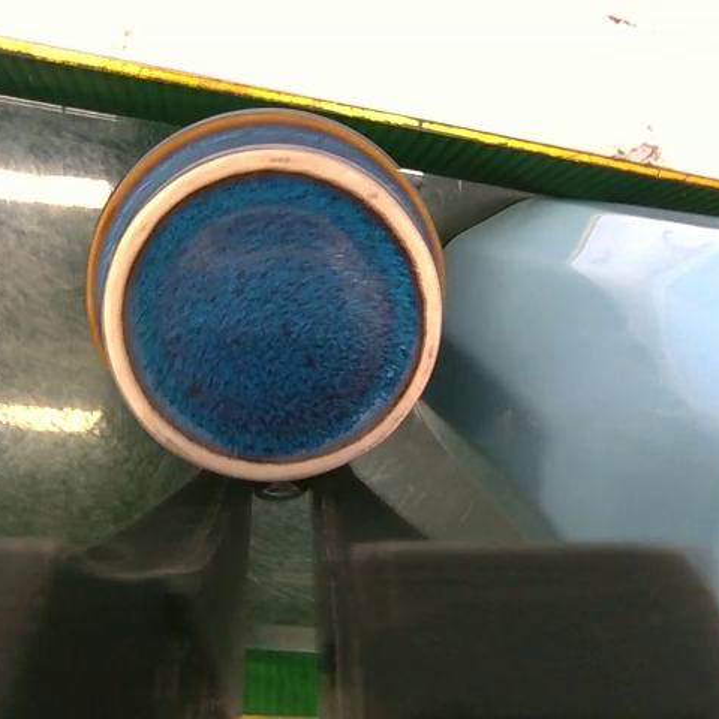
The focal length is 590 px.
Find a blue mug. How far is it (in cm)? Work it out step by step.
Pixel: (264, 273)
Endpoints: (187, 129), (351, 457)
Size in pixels = √((351 - 187)² + (457 - 129)²) = 367 px
Physical size ≈ 6.0 cm
Depth = focal length · physical size / size in pixels = 590 · 6.0 / 367 = 9.6 cm
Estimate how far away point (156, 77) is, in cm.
13.1
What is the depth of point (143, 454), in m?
0.178
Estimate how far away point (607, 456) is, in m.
0.086
